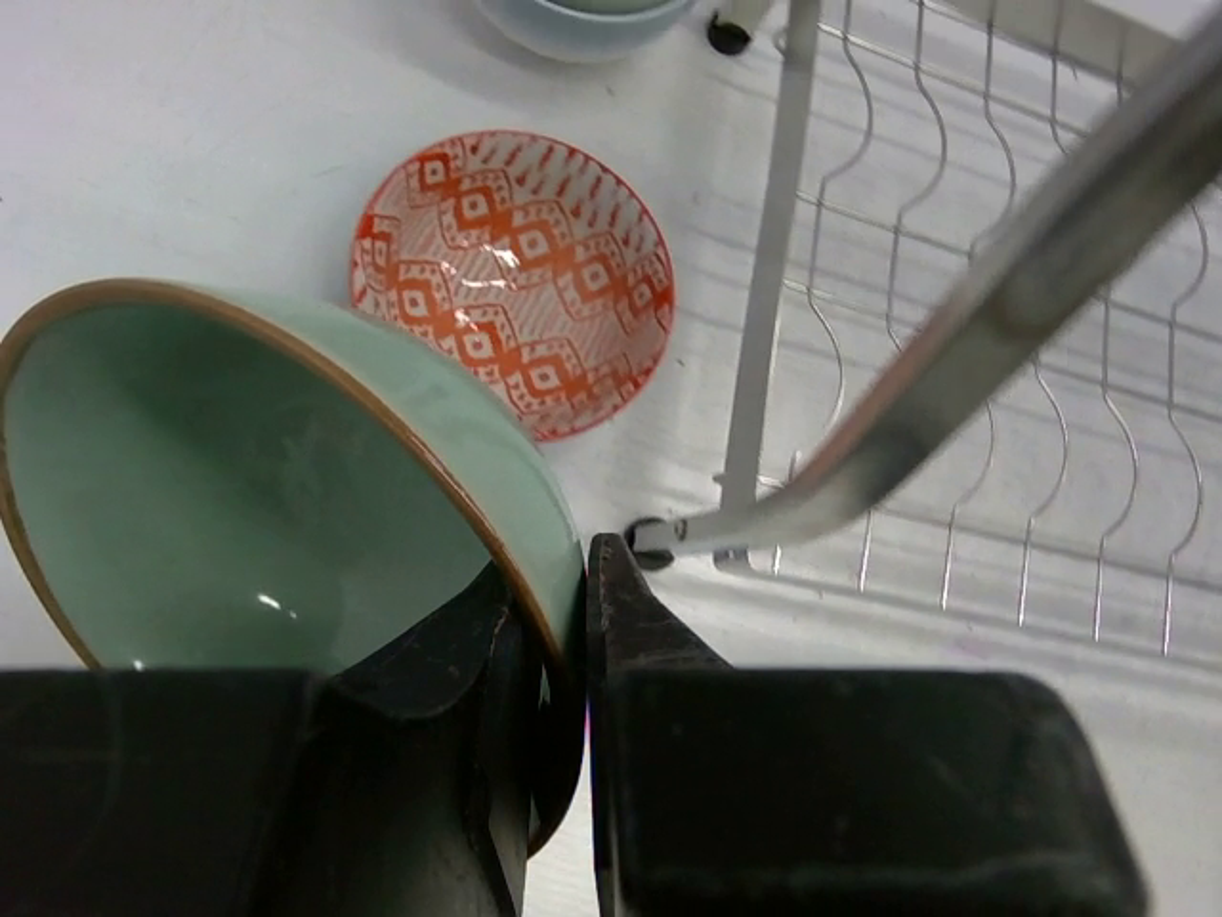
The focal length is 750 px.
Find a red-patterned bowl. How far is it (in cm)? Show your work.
Position in the image: (503, 247)
Opposite edges: (391, 173), (656, 363)
Size in the image = sqrt((656 - 391)^2 + (363 - 173)^2) = 326 px
True size: about 12.0 cm
Distance from the camera = focal length * true size / size in the image = 750 * 12.0 / 326 = 27.6 cm
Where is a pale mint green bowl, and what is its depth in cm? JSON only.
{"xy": [252, 478], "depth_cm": 16.2}
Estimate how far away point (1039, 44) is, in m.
0.356
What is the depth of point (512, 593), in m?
0.106
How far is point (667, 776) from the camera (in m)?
0.031
